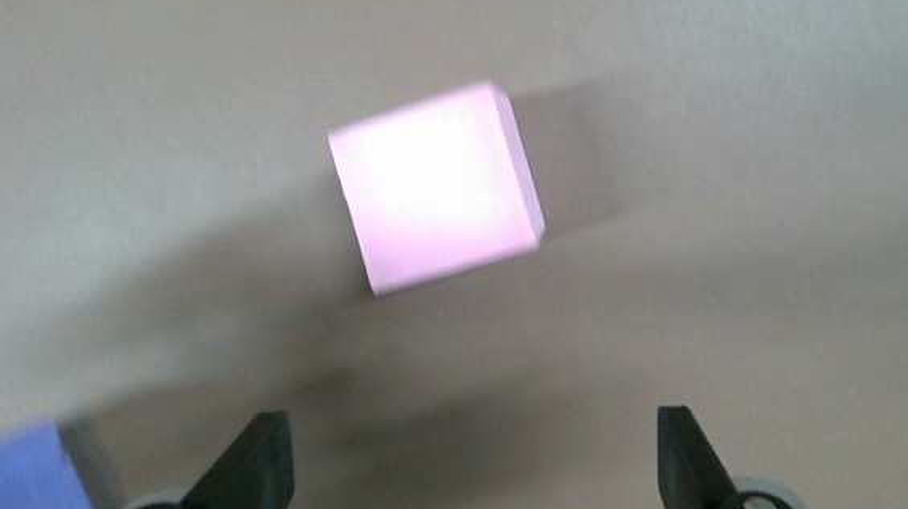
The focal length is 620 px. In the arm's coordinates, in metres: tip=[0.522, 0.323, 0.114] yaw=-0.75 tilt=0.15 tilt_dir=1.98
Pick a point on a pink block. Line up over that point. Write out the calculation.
Pink block: pixel (434, 171)
Going straight down, the gripper lands at: (526, 307)
Gap right in the image ≈ -0.024 m
Gap up in the image ≈ 0.064 m
Image right, in the arm's axes = (cos(yaw), sin(yaw)) = (cos(-0.75), sin(-0.75)) = (0.732, -0.682)
Image up, in the arm's axes = (-sin(yaw), cos(yaw)) = (0.682, 0.732)
Move = gap right × image right + gap up × image up = -0.024 × (0.732, -0.682) + 0.064 × (0.682, 0.732) = (0.026, 0.063) m
Target = tip + move = (0.522, 0.323) + (0.026, 0.063) = (0.548, 0.386) m
Length of the move = √(0.026² + 0.063²) = 0.068 m
Already lined up (within 0.02 m)? 0.068 ≥ 0.02, so no
